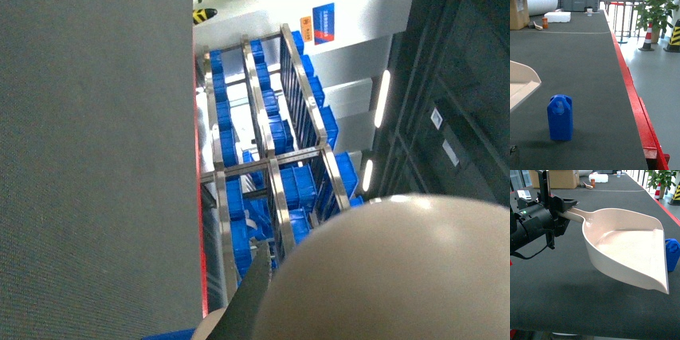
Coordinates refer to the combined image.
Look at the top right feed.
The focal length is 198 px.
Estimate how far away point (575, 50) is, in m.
1.070
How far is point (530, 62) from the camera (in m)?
0.897
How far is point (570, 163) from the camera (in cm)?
37.4
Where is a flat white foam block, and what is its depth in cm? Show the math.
Location: (558, 17)
Endpoints: (546, 17), (570, 16)
Size in the image = √((570 - 546)² + (17 - 16)²) = 24 px
Physical size ≈ 24.1 cm
Depth = focal length × physical size / size in the image = 198 × 24.1 / 24 = 198.8 cm
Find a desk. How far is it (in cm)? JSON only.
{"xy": [582, 68], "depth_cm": 83.7}
